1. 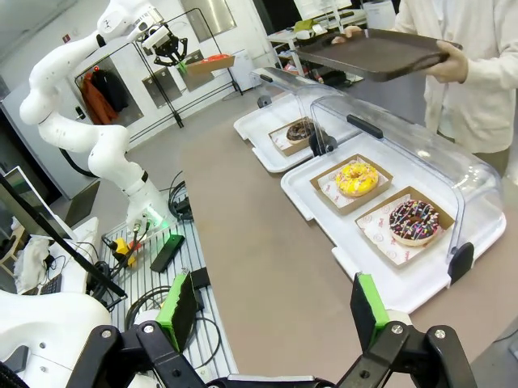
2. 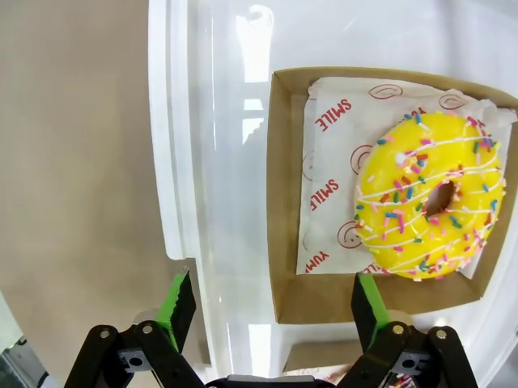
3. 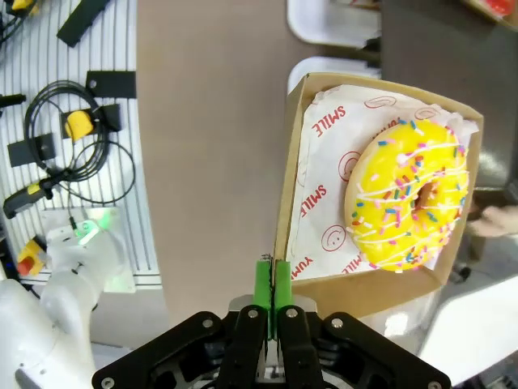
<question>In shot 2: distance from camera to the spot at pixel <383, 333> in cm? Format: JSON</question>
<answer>{"result_cm": 9.5}</answer>
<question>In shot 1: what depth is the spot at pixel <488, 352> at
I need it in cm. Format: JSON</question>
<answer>{"result_cm": 28.7}</answer>
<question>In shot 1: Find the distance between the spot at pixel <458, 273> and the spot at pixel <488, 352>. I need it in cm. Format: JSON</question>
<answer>{"result_cm": 14.1}</answer>
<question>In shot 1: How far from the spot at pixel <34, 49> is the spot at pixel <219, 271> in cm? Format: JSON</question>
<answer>{"result_cm": 419.0}</answer>
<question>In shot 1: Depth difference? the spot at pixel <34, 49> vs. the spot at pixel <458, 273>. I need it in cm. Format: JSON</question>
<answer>{"result_cm": 230.7}</answer>
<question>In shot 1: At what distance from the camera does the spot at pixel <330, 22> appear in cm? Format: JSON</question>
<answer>{"result_cm": 269.9}</answer>
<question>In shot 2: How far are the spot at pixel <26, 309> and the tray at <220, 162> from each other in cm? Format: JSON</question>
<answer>{"result_cm": 27.6}</answer>
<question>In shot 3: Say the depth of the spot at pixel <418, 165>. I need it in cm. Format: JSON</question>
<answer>{"result_cm": 15.5}</answer>
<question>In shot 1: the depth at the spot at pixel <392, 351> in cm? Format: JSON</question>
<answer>{"result_cm": 8.4}</answer>
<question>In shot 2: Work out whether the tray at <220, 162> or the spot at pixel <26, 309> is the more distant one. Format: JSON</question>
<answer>{"result": "spot at pixel <26, 309>"}</answer>
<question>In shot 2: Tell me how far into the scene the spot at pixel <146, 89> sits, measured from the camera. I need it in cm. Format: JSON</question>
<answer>{"result_cm": 15.1}</answer>
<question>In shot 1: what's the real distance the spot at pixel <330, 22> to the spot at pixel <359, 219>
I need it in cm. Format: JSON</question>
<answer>{"result_cm": 297.1}</answer>
